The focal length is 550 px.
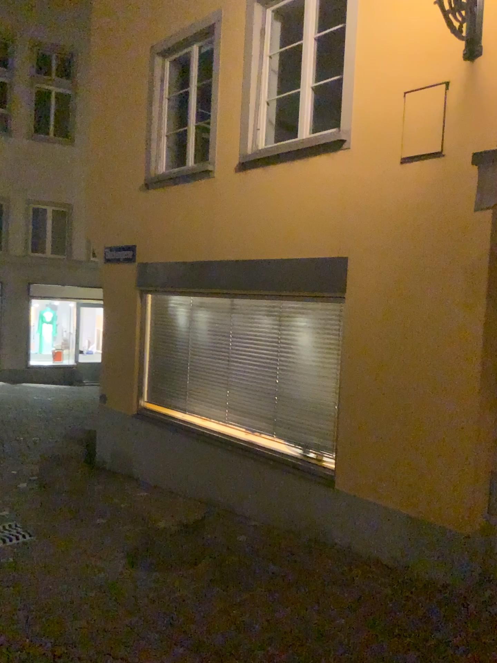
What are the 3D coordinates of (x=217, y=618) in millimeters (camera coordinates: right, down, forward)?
(-180, 1768, 3309)

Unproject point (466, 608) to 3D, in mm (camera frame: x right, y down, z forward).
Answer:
(1354, 1762, 3418)

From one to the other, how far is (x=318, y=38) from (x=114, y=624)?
4652mm

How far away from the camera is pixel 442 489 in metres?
3.75

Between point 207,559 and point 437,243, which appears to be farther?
point 207,559

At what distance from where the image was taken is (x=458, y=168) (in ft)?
12.0

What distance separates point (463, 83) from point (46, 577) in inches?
173

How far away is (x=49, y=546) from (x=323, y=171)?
3.75 meters

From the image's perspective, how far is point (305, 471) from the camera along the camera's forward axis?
4.73 m

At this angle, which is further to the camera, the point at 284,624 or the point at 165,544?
the point at 165,544

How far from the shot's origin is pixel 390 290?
4059 mm

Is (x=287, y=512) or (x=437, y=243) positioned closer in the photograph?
(x=437, y=243)

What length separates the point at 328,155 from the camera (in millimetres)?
4516

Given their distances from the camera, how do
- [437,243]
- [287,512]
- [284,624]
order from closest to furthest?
[284,624] < [437,243] < [287,512]

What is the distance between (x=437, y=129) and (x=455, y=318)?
130cm

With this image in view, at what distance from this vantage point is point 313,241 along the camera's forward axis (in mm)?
4621

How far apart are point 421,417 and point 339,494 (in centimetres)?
99

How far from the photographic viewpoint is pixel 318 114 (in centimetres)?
466

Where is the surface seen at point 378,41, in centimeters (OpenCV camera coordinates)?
(98, -213, 415)

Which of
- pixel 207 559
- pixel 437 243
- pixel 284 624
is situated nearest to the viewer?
pixel 284 624

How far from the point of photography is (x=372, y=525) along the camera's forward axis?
414 centimetres

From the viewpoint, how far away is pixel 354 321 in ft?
14.1

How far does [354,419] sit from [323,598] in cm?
131
